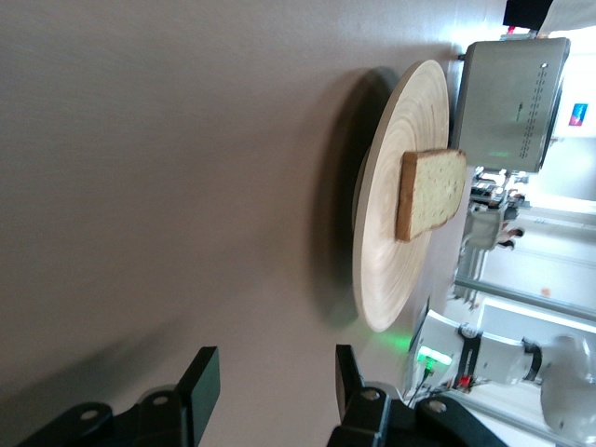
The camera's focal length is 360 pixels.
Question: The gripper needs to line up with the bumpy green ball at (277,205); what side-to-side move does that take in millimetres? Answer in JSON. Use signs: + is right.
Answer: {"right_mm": null}

